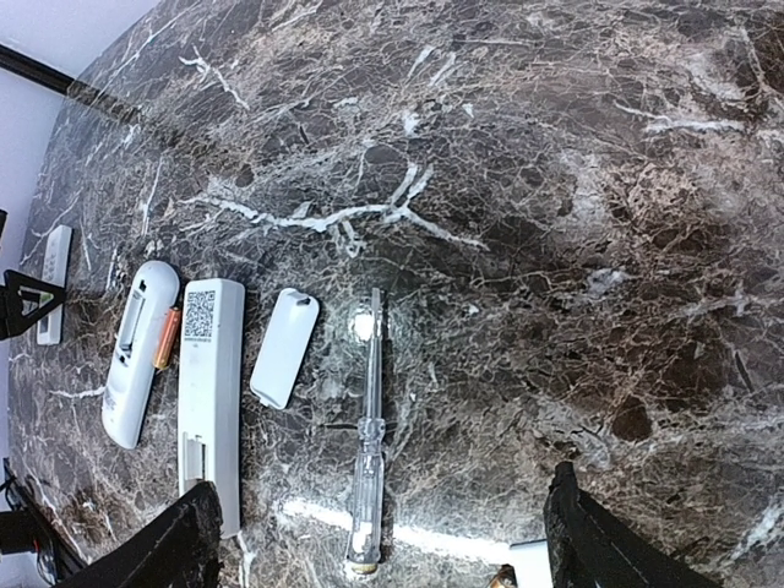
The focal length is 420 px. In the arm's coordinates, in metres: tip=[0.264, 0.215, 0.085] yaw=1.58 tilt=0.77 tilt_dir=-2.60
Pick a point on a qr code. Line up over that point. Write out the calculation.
Qr code: at (200, 303)
Spot straight below the gripper: (466, 454)
Offset right in the picture: about -0.142 m
Offset up in the picture: about 0.071 m
Picture right, in the arm's axes = (cos(yaw), sin(yaw)) = (cos(1.58), sin(1.58)) = (-0.009, 1.000)
Picture up, in the arm's axes = (-sin(yaw), cos(yaw)) = (-1.000, -0.009)
Move = offset right * picture right + offset up * picture up = -0.142 * (-0.009, 1.000) + 0.071 * (-1.000, -0.009) = (-0.070, -0.143) m
Goal = tip + move = (0.264, 0.215) + (-0.070, -0.143) = (0.194, 0.072) m
Length of the move = sqrt((-0.070)^2 + (-0.143)^2) = 0.159 m
Lined up already (within 0.02 m)? 0.159 >= 0.02, so no
